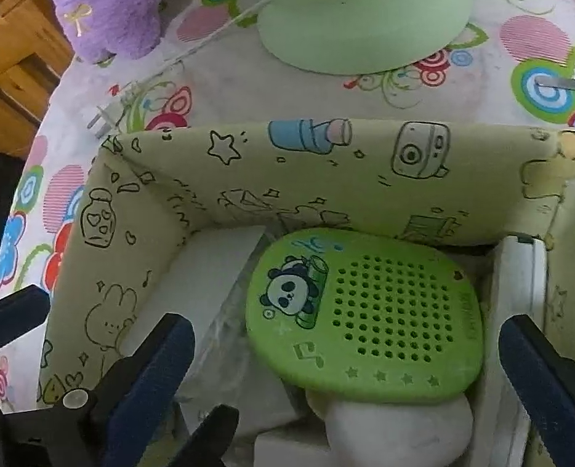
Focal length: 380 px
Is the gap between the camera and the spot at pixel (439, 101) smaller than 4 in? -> no
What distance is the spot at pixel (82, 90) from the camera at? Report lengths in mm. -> 348
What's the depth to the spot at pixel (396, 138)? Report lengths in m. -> 0.105
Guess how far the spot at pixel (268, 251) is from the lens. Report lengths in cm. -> 15.2
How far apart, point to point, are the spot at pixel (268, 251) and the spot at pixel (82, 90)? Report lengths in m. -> 0.333
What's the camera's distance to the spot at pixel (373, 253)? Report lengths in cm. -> 15.2
